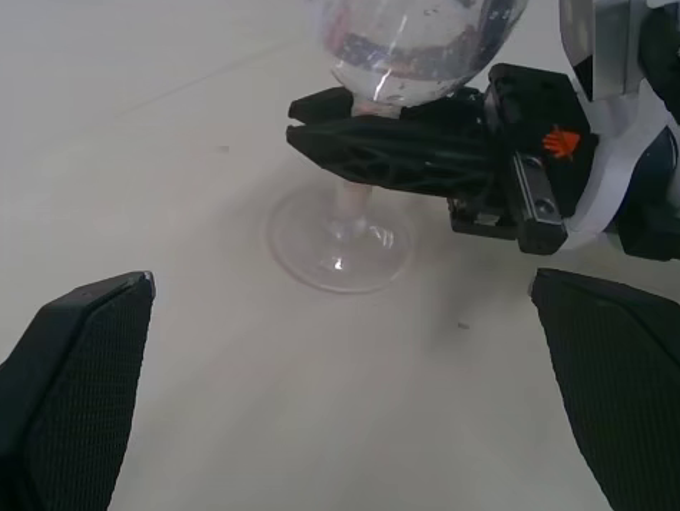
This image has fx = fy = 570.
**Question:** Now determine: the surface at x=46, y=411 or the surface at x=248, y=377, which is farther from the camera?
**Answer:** the surface at x=248, y=377

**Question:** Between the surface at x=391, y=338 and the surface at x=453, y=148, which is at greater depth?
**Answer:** the surface at x=391, y=338

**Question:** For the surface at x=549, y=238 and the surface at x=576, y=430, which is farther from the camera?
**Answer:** the surface at x=549, y=238

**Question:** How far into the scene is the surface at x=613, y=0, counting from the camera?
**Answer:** 15.3 cm

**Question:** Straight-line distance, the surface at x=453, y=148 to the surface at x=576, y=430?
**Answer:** 12.6 cm

